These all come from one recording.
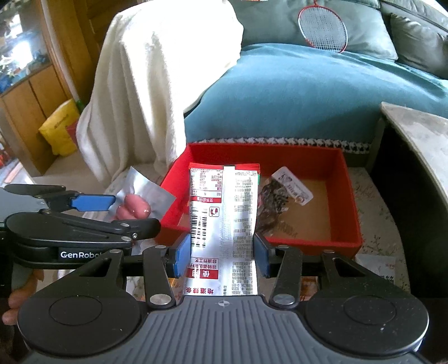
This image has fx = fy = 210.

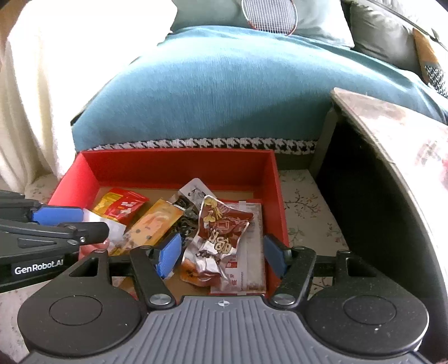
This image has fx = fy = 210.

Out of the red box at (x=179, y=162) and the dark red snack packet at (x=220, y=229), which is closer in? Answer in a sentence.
It's the dark red snack packet.
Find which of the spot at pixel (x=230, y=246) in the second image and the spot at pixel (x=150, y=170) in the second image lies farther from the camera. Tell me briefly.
the spot at pixel (x=150, y=170) in the second image
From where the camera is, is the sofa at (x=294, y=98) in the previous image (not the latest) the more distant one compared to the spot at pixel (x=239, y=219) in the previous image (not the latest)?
Yes
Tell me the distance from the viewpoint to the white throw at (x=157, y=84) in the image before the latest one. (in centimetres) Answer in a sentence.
It's 31.6 cm away.
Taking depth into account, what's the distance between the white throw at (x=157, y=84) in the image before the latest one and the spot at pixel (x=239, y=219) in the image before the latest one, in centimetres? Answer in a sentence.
My estimate is 29.3 cm.
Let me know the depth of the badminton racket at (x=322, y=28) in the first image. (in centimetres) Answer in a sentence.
The badminton racket at (x=322, y=28) in the first image sits about 55.8 cm away.
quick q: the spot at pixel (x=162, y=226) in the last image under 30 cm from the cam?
Yes
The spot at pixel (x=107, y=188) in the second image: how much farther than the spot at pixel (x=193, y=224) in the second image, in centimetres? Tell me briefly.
Just about 6.0 cm.
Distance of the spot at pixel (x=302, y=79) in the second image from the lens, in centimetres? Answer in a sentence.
I'd say 23.6 cm.
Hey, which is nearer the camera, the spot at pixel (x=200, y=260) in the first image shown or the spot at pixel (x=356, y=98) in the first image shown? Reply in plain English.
The spot at pixel (x=200, y=260) in the first image shown, I think.
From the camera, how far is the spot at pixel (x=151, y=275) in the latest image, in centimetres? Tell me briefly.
About 7.0 cm.
